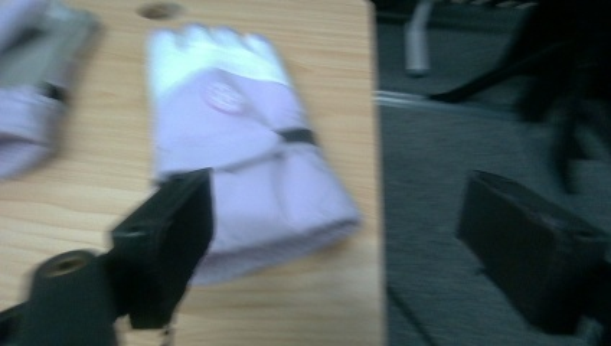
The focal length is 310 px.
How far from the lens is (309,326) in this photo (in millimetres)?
155

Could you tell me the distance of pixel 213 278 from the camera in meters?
0.17

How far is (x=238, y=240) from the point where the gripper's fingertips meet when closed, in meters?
0.06

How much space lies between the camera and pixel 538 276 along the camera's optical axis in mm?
65

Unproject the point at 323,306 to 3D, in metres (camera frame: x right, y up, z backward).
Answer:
(0.010, -0.069, -0.161)

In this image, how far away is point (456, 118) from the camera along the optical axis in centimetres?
120.8

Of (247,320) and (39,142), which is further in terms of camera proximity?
(39,142)

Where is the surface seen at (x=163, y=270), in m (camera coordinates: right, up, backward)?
(-0.030, -0.020, -0.065)

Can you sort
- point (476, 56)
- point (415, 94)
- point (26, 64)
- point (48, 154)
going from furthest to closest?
point (476, 56), point (415, 94), point (26, 64), point (48, 154)

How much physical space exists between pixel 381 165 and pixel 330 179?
895 mm

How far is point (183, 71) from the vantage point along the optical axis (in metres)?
0.22

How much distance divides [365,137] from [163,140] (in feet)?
0.47

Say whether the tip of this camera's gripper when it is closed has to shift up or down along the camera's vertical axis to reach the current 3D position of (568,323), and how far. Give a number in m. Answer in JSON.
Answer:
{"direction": "down", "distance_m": 0.025}

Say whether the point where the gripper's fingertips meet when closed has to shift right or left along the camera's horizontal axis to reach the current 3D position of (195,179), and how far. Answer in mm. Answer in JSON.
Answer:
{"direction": "left", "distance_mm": 39}

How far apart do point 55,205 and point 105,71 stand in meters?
0.15

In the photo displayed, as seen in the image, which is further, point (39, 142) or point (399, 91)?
point (399, 91)

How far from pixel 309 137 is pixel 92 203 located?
5.60 inches

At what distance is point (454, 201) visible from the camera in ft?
3.14

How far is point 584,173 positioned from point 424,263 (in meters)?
0.72

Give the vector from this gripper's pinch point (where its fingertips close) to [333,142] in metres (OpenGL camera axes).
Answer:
(0.013, 0.030, -0.125)

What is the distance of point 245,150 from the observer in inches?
7.05

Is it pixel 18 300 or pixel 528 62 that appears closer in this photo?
pixel 18 300

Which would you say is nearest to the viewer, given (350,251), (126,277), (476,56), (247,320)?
(126,277)

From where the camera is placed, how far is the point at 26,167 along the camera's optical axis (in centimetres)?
21.2

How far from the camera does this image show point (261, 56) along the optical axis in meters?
0.26

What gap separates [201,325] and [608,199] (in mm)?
1340

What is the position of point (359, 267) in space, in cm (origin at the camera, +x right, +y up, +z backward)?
(3.0, -5.3, -17.5)
